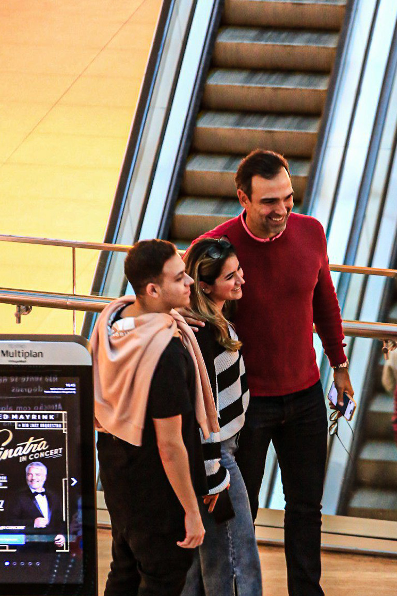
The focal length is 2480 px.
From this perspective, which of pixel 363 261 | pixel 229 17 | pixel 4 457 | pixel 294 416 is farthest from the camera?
pixel 229 17

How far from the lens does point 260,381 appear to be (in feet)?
28.0

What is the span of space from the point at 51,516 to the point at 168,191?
1298 centimetres

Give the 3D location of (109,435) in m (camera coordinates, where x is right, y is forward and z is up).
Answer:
(-0.26, 7.26, -0.40)

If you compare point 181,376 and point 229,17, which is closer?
point 181,376

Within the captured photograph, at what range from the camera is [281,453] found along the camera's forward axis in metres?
8.94

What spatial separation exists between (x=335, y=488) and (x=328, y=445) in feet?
1.21

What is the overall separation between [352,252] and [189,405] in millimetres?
10257

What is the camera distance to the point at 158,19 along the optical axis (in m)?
22.0

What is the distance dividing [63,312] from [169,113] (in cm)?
830

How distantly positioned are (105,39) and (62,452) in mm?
18956

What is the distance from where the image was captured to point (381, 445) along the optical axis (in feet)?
35.4

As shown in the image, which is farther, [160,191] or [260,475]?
[160,191]

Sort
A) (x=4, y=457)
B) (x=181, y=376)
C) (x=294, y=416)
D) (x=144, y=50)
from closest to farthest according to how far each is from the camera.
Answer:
1. (x=4, y=457)
2. (x=181, y=376)
3. (x=294, y=416)
4. (x=144, y=50)

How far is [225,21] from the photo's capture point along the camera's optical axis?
20576 millimetres

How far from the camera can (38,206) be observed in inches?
809

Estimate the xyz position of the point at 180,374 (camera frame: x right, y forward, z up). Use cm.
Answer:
(-5, 693, -21)

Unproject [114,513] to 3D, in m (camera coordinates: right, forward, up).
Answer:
(-0.25, 7.42, -0.64)

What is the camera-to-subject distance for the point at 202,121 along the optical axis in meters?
19.7

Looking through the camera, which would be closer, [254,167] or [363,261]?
[254,167]

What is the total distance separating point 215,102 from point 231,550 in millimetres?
11773

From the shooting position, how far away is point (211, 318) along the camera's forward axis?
25.8 feet

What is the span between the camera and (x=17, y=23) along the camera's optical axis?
82.4 feet
